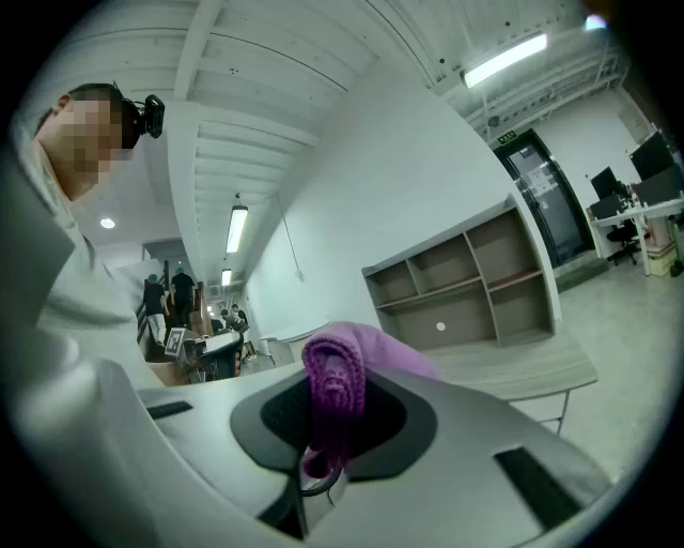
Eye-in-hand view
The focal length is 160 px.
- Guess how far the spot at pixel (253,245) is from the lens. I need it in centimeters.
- 304.8 cm.
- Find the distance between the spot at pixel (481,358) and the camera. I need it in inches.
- 20.5 in.
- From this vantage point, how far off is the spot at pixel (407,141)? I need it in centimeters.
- 79.9 cm.
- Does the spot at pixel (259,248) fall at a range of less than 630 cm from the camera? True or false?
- True.
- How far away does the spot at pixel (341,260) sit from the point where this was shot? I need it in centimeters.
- 134.9 cm.
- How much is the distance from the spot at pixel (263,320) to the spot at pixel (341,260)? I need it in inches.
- 112.5 in.
